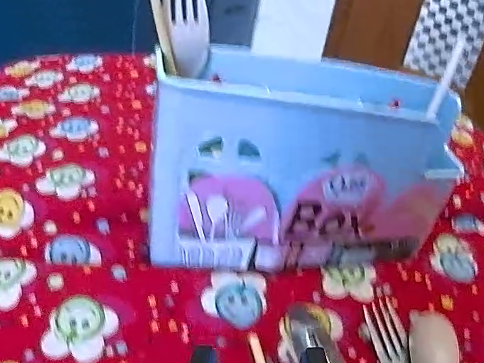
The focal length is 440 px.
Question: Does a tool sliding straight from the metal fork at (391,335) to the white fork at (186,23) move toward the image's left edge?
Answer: yes

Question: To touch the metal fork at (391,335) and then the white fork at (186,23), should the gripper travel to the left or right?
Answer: left

